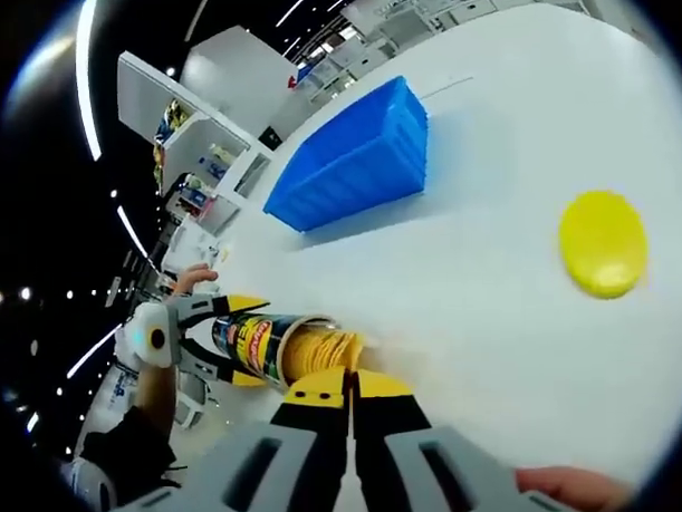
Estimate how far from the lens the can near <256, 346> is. I'd estimate 17 cm.
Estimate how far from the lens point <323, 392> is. I'd estimate 8 cm.
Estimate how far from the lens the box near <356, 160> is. I'd estimate 21 cm.
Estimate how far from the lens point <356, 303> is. I'd estimate 21 cm.
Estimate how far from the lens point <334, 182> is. I'd estimate 25 cm.
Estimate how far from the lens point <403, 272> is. I'd estimate 19 cm.
